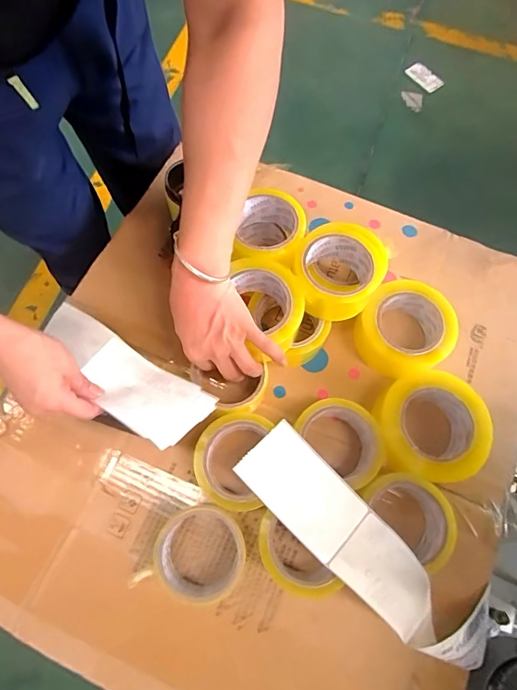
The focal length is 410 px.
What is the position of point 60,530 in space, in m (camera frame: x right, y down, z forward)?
(-0.226, 0.212, 0.465)

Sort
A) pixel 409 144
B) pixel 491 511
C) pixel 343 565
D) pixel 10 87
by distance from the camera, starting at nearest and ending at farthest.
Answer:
pixel 343 565 → pixel 10 87 → pixel 491 511 → pixel 409 144

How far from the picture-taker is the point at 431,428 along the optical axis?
516mm

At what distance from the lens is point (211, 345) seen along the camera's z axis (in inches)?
16.38

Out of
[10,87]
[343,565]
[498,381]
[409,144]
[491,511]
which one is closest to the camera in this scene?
[343,565]

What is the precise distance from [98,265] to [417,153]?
1.204 metres

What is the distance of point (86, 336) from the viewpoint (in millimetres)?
490

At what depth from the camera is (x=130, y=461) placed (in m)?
0.493

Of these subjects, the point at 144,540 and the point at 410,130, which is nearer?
the point at 144,540

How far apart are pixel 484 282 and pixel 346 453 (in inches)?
12.78

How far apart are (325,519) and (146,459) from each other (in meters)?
0.221

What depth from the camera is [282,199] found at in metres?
0.513

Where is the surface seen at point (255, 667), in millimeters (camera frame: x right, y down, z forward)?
(-3, 339, 428)

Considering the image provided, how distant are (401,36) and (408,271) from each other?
4.637 ft

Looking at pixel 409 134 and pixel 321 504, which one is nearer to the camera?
pixel 321 504

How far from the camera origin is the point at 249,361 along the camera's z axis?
17.10 inches

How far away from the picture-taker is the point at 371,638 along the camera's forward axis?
0.435m

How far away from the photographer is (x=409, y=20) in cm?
149.0

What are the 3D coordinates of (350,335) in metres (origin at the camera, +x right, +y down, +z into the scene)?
(0.125, -0.013, 0.553)

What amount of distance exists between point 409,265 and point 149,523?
0.485 m

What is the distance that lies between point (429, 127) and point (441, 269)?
3.472 ft

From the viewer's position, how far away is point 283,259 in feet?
1.601

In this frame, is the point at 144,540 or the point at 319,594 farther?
the point at 144,540
